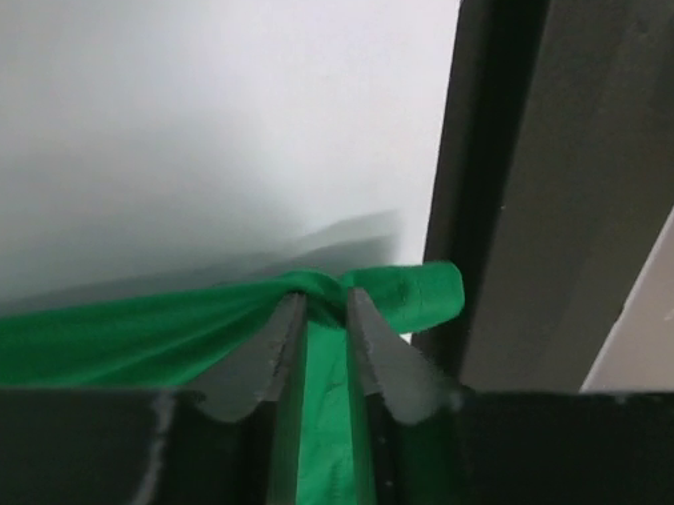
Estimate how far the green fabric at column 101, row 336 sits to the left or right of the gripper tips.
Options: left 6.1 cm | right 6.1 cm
left 6.1 cm
